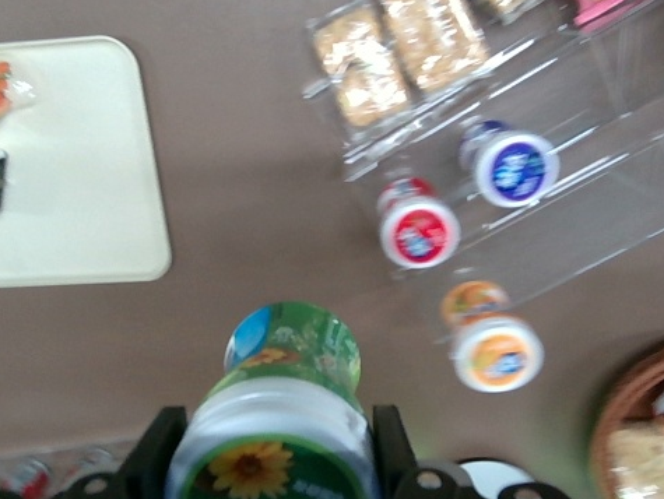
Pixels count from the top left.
Is the camera more than 9.9 cm away from the point at x=246, y=478? Reply YES or NO. YES
If I'm looking through this camera, how far away is the point at x=355, y=194, in centimetres? It's about 58.2 cm away.
What's the depth to the point at x=448, y=245, in centimetres? 42.2 cm, roughly.
